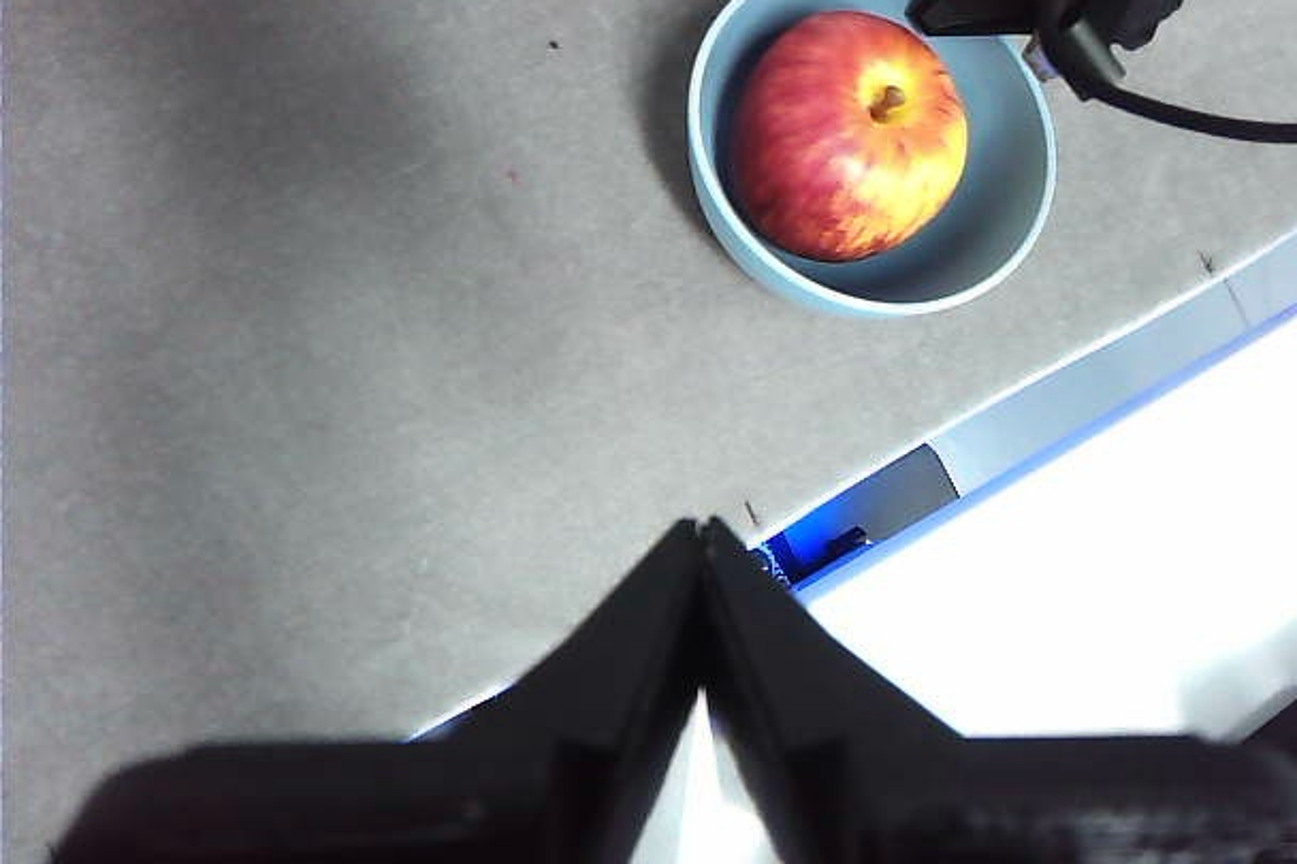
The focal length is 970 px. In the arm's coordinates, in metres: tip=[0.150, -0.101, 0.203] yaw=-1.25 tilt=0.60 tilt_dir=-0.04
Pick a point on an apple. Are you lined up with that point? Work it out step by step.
Apple: at (850, 118)
Where the gripper would land if lowered vertically: (561, 562)
Gap right in the image ≈ 0.076 m
Gap up in the image ≈ 0.128 m
Image right, in the arm's axes = (cos(yaw), sin(yaw)) = (cos(-1.25), sin(-1.25)) = (0.315, -0.949)
Image up, in the arm's axes = (-sin(yaw), cos(yaw)) = (0.949, 0.315)
Move = gap right × image right + gap up × image up = 0.076 × (0.315, -0.949) + 0.128 × (0.949, 0.315) = (0.145, -0.032) m
Goal = tip + move = (0.150, -0.101) + (0.145, -0.032) = (0.295, -0.133) m
Distance to move = √(0.145² + (-0.032)²) = 0.148 m
Lined up (within 0.02 m)? 0.148 ≥ 0.02, so no
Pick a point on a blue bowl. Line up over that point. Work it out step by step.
Blue bowl: at (988, 225)
Where the gripper would land if lowered vertically: (561, 562)
Gap right in the image ≈ 0.131 m
Gap up in the image ≈ 0.106 m
Image right, in the arm's axes = (cos(yaw), sin(yaw)) = (cos(-1.25), sin(-1.25)) = (0.315, -0.949)
Image up, in the arm's axes = (-sin(yaw), cos(yaw)) = (0.949, 0.315)
Move = gap right × image right + gap up × image up = 0.131 × (0.315, -0.949) + 0.106 × (0.949, 0.315) = (0.142, -0.091) m
Goal = tip + move = (0.150, -0.101) + (0.142, -0.091) = (0.292, -0.192) m
Distance to move = √(0.142² + (-0.091)²) = 0.169 m
Lined up before the move (within 0.02 m)? 0.169 ≥ 0.02, so no
